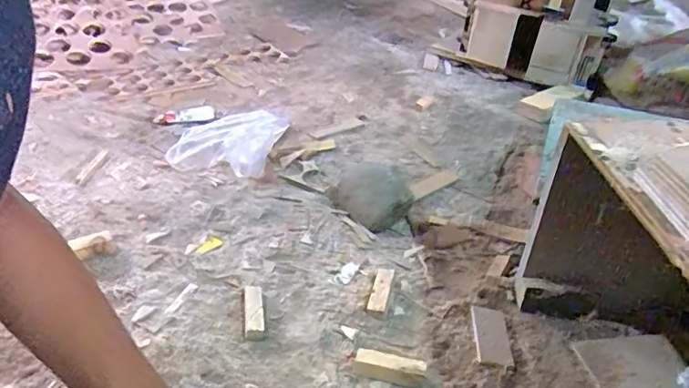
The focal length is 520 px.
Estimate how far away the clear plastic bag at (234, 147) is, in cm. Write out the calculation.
Edges: (164, 157), (288, 123)
Physical size: about 22.1 cm
Size in the image = sqrt((288 - 164)^2 + (157 - 123)^2) = 129 px
Depth = focal length * physical size / size in the image = 520 * 22.1 / 129 = 89.1 cm
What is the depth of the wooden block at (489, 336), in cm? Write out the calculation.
Edges: (486, 307), (496, 365)
Physical size: about 7.0 cm
Size in the image = sqrt((496 - 486)^2 + (365 - 307)^2) = 59 px
Depth = focal length * physical size / size in the image = 520 * 7.0 / 59 = 61.7 cm
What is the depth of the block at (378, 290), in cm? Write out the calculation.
Edges: (386, 268), (375, 312)
Physical size: about 5.8 cm
Size in the image = sqrt((386 - 375)^2 + (312 - 268)^2) = 45 px
Depth = focal length * physical size / size in the image = 520 * 5.8 / 45 = 67.0 cm
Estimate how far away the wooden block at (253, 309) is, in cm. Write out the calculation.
Edges: (254, 286), (254, 339)
Physical size: about 6.6 cm
Size in the image = 339 - 286 = 53 px
Depth = focal length * physical size / size in the image = 520 * 6.6 / 53 = 64.8 cm
